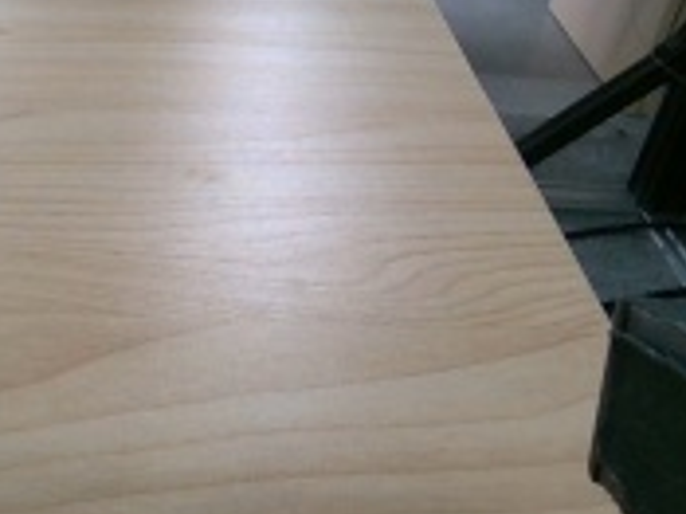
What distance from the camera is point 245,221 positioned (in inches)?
8.85

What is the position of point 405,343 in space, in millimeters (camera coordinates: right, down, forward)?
(13, 19, 195)

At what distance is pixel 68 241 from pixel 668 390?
6.16 inches

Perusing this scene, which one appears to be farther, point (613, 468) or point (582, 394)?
point (582, 394)

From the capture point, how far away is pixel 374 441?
17.0 centimetres

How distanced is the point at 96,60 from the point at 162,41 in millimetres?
29

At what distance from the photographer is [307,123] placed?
27.1cm

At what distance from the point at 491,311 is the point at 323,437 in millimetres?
59

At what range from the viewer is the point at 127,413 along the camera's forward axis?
6.51 inches

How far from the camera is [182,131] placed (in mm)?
258

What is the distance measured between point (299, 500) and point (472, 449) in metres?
0.04

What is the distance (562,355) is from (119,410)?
3.89 inches

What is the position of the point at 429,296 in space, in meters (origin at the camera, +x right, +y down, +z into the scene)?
(0.020, 0.010, 0.210)

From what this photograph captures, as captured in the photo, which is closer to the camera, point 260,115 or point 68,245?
point 68,245

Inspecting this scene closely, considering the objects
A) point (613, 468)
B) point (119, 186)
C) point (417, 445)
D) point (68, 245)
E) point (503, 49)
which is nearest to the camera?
point (613, 468)

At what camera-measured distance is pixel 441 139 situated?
0.27m

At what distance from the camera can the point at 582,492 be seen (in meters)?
0.17

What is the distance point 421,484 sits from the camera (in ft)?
0.54

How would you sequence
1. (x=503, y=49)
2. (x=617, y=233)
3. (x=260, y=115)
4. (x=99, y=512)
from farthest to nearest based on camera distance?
1. (x=503, y=49)
2. (x=617, y=233)
3. (x=260, y=115)
4. (x=99, y=512)

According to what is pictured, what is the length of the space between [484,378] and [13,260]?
0.368 feet

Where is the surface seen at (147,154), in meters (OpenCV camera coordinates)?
(-0.057, -0.030, 0.245)

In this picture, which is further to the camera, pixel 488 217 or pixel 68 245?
pixel 488 217

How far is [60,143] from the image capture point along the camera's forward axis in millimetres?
244
